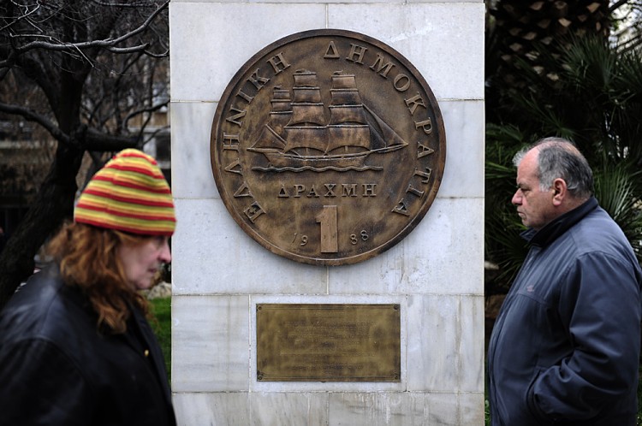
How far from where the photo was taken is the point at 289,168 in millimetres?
5484

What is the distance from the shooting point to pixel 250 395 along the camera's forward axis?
218 inches

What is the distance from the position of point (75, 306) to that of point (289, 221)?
3.30 metres

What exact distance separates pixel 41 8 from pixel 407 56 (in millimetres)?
4859

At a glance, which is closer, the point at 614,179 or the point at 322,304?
the point at 322,304

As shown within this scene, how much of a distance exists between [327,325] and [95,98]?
14.4 metres

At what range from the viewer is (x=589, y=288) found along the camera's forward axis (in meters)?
3.41

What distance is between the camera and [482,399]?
18.2 feet

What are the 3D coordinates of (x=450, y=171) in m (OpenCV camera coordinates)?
(0.84, -0.27, 5.58)

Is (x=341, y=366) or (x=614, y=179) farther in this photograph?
(x=614, y=179)

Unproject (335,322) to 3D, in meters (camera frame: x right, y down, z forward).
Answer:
(0.09, 0.70, 5.52)

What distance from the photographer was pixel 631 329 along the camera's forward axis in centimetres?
338

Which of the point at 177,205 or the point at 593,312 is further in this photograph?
the point at 177,205

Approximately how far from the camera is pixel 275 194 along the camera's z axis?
18.1 feet

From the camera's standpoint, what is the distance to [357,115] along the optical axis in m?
5.48

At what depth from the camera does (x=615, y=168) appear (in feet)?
26.4

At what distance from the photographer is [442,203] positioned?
5578 mm

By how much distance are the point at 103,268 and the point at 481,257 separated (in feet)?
12.1

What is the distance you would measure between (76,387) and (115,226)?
442 millimetres

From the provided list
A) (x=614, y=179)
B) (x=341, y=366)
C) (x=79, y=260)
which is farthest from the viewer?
(x=614, y=179)

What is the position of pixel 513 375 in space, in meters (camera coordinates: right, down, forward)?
(0.82, 0.69, 3.65)

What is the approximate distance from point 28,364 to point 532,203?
7.79 feet

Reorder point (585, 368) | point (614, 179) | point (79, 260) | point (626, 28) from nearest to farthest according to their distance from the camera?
point (79, 260)
point (585, 368)
point (614, 179)
point (626, 28)
